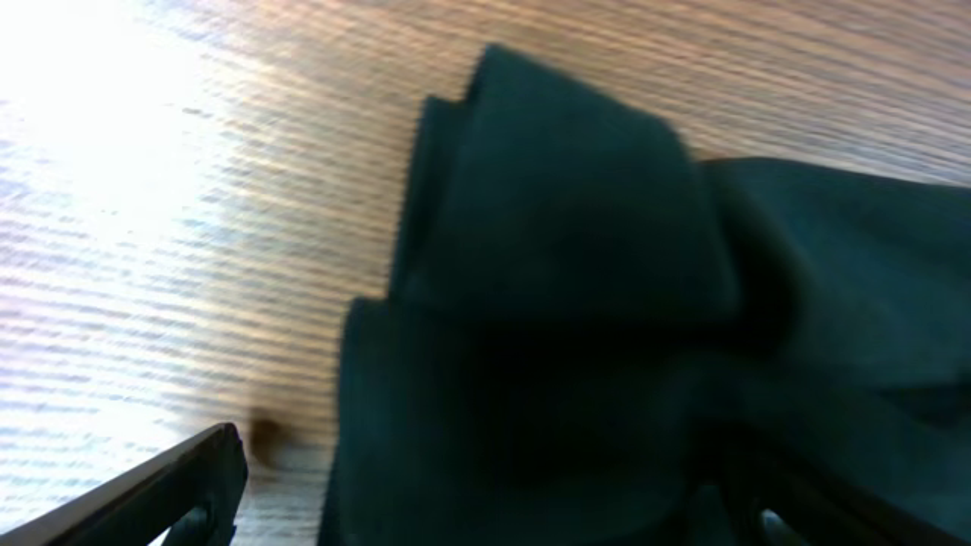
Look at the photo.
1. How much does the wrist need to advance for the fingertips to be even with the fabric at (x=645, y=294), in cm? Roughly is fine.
3 centimetres.
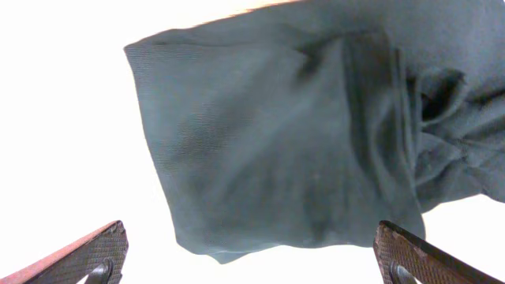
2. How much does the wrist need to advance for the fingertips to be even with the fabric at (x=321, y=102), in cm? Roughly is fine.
11 centimetres.
